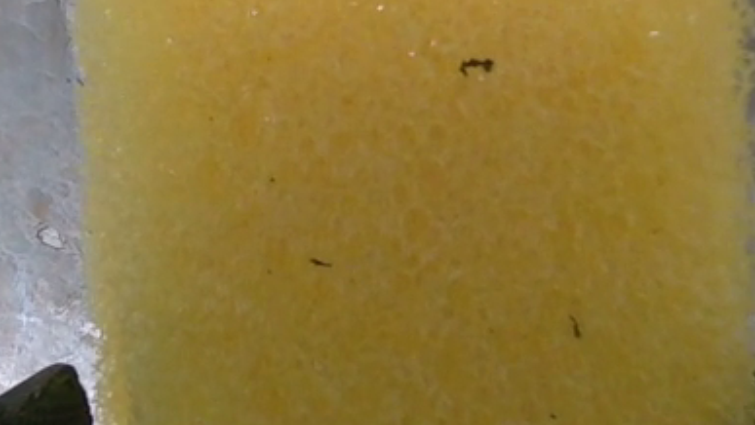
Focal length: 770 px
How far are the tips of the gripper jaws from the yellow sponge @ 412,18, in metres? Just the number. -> 0.049
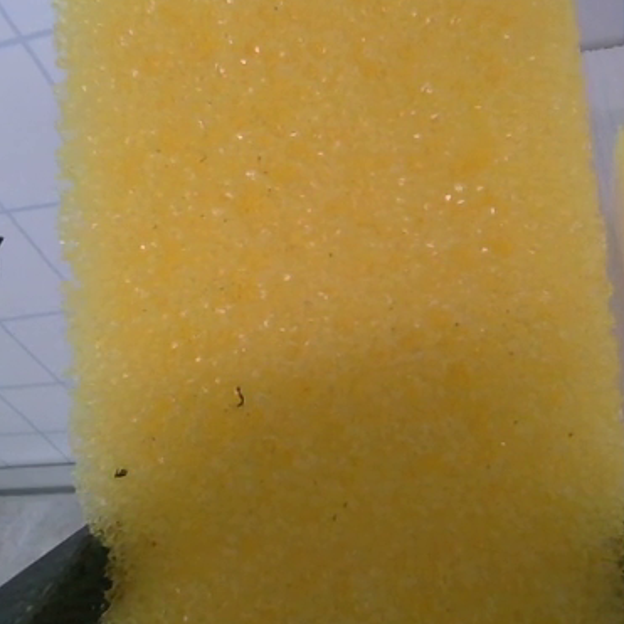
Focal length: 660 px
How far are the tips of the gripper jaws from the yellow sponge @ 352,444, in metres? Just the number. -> 0.024
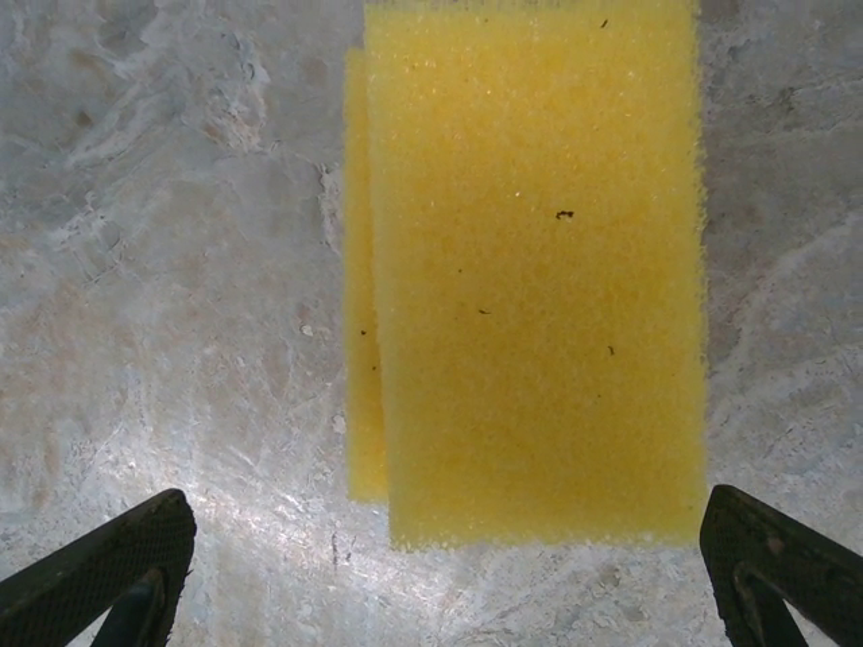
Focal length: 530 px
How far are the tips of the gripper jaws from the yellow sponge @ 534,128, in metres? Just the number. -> 0.077
